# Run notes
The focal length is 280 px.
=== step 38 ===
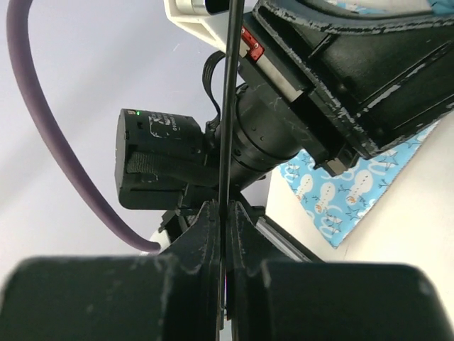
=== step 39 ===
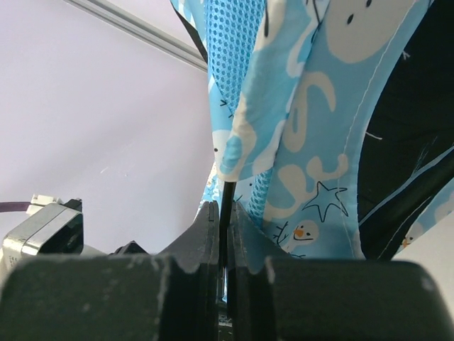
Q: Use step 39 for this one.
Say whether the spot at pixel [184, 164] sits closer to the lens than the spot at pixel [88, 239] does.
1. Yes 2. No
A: 2. No
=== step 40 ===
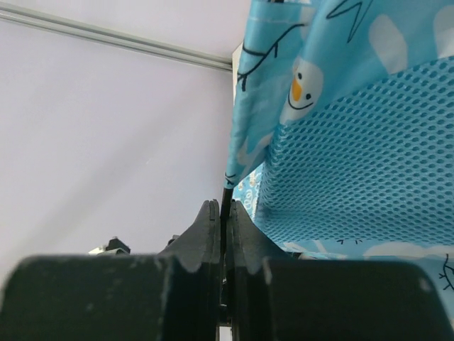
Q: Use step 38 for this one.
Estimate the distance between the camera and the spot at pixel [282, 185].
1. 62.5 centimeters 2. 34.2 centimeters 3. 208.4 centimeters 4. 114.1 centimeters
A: 1. 62.5 centimeters
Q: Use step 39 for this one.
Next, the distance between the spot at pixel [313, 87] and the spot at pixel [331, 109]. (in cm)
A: 1.5 centimeters
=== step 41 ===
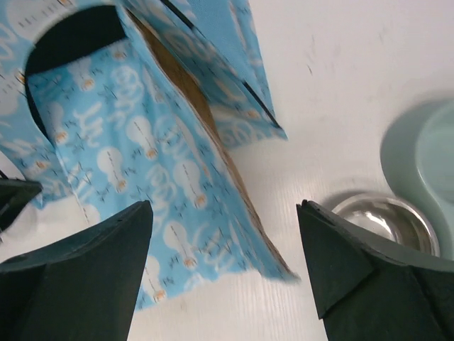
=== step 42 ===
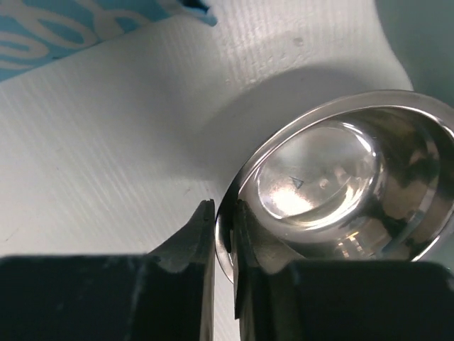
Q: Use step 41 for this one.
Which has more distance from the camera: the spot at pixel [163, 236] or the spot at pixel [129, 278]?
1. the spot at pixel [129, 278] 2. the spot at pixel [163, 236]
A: 2. the spot at pixel [163, 236]
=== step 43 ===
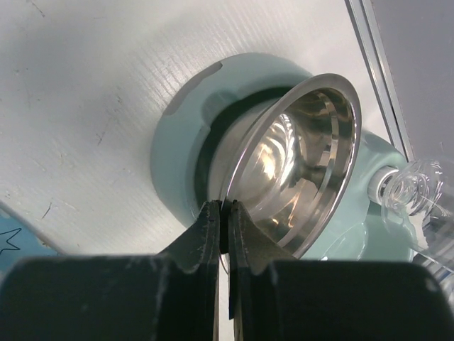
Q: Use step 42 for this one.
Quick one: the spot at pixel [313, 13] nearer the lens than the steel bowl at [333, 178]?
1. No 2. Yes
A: 2. Yes
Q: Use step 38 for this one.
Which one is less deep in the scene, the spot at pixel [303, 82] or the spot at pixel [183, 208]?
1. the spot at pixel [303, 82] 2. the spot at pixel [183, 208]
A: 1. the spot at pixel [303, 82]
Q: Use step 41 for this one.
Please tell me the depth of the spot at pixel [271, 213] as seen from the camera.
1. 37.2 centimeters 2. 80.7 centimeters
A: 1. 37.2 centimeters
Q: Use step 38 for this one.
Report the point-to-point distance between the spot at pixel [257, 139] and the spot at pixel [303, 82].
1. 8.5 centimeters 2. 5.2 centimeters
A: 2. 5.2 centimeters
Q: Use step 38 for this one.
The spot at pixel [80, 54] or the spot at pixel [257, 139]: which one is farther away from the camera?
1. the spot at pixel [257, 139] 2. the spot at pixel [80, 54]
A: 2. the spot at pixel [80, 54]
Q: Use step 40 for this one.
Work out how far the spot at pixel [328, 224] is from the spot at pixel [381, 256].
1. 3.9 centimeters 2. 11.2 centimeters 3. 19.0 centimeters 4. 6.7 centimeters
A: 1. 3.9 centimeters
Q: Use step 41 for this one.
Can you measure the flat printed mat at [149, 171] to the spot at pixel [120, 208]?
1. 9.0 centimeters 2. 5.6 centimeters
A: 2. 5.6 centimeters
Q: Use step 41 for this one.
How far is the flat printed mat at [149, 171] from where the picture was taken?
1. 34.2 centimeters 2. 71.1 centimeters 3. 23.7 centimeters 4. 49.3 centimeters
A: 1. 34.2 centimeters
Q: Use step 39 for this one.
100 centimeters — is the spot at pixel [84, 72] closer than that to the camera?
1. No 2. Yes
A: 2. Yes
